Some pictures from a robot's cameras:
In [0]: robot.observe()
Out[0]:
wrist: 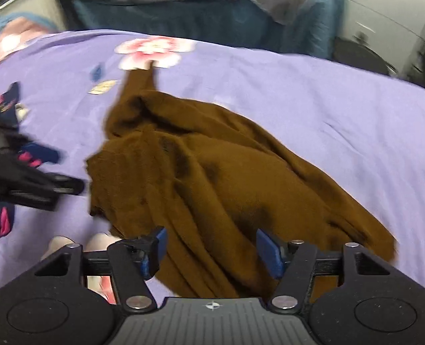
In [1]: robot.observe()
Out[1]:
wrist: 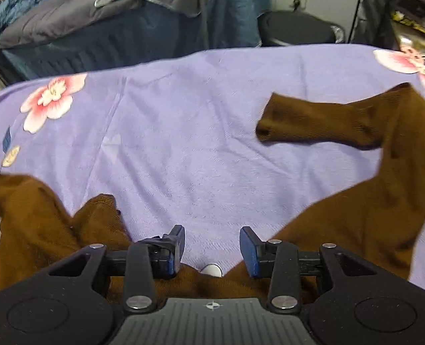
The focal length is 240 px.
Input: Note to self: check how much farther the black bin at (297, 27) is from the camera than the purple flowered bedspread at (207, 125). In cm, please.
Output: About 49.7 centimetres
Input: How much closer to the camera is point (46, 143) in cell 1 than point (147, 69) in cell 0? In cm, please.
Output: 8.5 centimetres
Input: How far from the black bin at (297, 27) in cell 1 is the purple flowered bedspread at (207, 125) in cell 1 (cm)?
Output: About 76.7 centimetres
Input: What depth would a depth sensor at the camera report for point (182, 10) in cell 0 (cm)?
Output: About 75.4 centimetres
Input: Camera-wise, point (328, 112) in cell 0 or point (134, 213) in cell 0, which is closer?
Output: Point (134, 213) in cell 0
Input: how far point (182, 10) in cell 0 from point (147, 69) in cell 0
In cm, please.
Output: About 52.4 centimetres
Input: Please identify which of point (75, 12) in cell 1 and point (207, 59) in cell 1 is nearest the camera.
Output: Point (207, 59) in cell 1
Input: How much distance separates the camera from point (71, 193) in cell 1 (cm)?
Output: About 27.2 centimetres
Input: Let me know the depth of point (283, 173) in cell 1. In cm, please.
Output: About 22.6 centimetres
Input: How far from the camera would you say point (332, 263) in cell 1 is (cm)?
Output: About 7.4 centimetres
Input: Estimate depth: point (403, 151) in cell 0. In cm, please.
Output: About 25.7 centimetres
